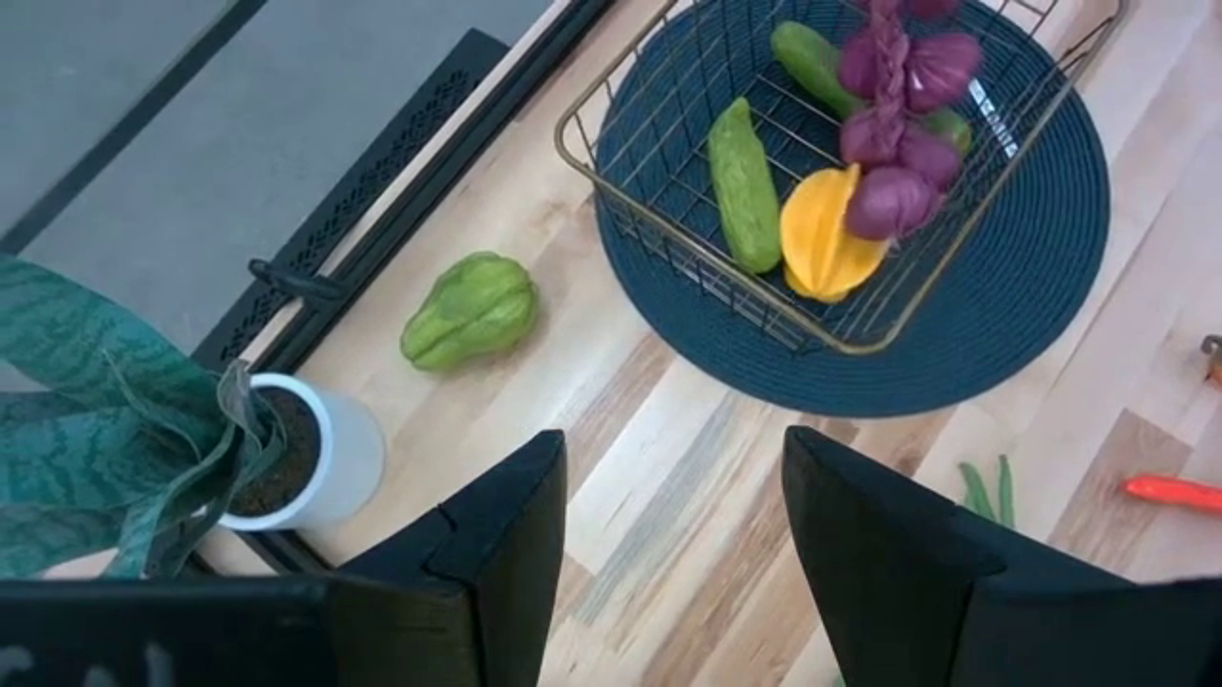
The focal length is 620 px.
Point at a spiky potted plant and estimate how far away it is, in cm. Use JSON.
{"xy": [159, 445], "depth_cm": 30.0}
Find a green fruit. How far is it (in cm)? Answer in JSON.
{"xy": [478, 315], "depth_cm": 41.1}
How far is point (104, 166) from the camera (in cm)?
157.6
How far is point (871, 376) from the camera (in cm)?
42.9
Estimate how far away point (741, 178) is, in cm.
41.4
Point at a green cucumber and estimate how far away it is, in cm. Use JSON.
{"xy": [808, 56], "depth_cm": 46.2}
